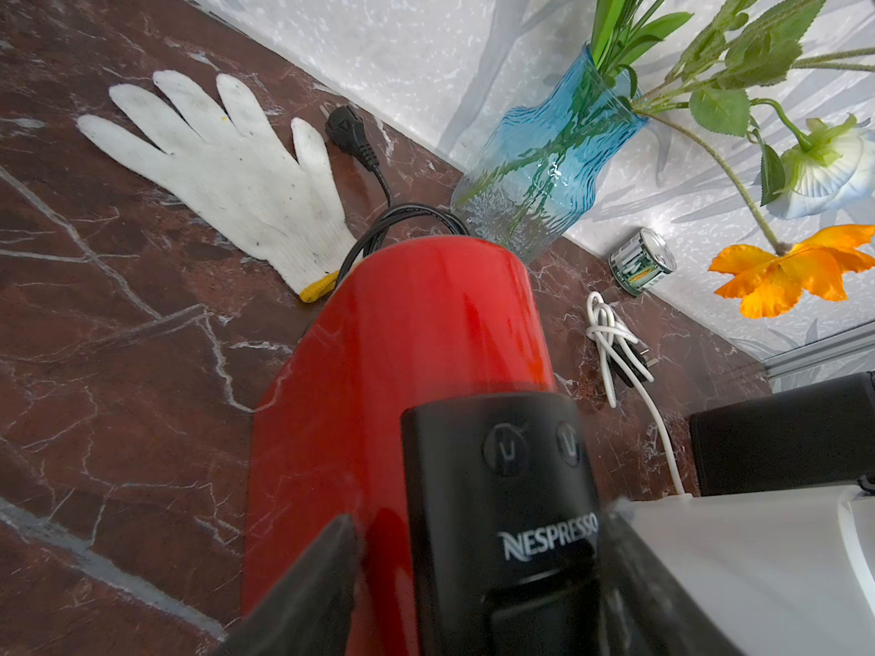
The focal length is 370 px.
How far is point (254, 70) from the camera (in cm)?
36.0
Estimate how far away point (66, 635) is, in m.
0.17
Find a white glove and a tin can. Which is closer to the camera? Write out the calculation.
White glove: at (262, 196), depth: about 30.2 cm
Tin can: at (643, 261), depth: about 54.0 cm
Comparison: 30.2 < 54.0
Answer: white glove
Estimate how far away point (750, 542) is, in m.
0.26
